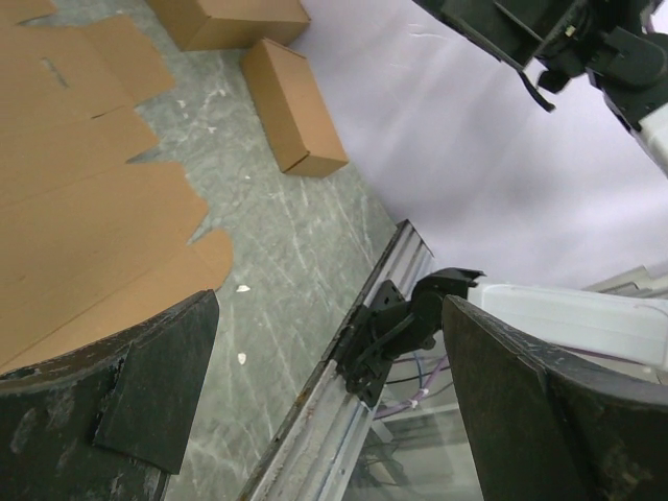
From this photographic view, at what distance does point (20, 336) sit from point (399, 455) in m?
0.500

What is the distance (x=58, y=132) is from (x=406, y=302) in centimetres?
40.1

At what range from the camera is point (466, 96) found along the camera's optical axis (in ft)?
2.097

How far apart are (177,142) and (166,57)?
4.68 inches

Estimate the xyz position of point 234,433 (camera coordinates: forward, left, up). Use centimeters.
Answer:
(34.6, 8.4, -15.4)

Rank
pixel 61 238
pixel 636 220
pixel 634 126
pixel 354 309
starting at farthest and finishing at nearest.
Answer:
pixel 636 220 > pixel 354 309 > pixel 634 126 > pixel 61 238

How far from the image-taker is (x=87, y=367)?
7.6 cm

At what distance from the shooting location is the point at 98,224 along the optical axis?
0.329 metres

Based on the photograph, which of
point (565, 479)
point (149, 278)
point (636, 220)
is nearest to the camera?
point (565, 479)

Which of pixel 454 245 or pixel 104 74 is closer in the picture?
pixel 104 74

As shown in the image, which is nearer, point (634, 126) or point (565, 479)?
point (565, 479)

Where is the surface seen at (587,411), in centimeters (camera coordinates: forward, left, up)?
(6.6, -4.1, -2.6)

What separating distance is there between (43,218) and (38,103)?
0.105 meters

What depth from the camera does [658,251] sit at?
0.661m

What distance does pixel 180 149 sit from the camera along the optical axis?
1.400ft

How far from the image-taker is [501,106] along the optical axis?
629 mm

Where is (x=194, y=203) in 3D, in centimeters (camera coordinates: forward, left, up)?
(41.0, 13.9, 5.0)

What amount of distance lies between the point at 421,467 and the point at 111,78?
0.622 meters

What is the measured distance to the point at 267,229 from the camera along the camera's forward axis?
479mm

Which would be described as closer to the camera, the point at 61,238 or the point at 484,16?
the point at 484,16

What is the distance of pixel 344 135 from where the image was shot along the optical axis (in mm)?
742

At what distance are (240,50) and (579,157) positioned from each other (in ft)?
1.756

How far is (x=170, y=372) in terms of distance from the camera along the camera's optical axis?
10.7 centimetres
